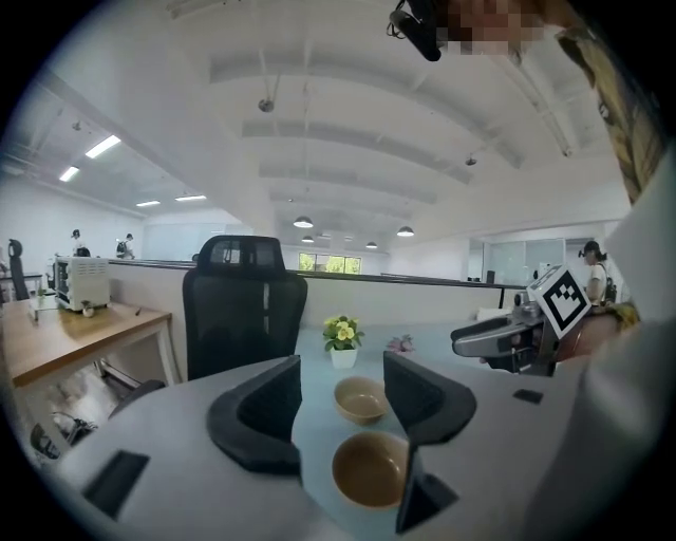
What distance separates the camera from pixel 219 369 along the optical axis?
460mm

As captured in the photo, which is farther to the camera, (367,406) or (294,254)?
(294,254)

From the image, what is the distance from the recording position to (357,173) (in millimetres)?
3522

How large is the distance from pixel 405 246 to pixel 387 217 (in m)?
1.288

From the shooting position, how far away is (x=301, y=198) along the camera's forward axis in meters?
4.506

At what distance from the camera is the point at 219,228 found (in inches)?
152.08

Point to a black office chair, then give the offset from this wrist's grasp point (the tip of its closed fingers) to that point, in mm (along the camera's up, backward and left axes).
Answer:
(244, 308), offset (-82, -440, 377)

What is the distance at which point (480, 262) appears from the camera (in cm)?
375.2

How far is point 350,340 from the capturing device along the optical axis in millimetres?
401

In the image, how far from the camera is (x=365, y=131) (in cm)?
236.0

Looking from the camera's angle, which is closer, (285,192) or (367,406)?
(367,406)

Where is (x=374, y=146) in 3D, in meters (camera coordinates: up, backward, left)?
(2.529, -2.651, -0.672)

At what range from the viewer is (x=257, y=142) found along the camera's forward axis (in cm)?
254.8

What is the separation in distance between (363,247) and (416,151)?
3848 millimetres

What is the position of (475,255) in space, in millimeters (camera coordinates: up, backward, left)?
(523, -3857, -3982)

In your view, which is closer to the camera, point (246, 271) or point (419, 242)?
point (246, 271)

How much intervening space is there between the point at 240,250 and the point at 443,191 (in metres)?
4.878

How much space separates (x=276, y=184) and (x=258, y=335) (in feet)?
14.919
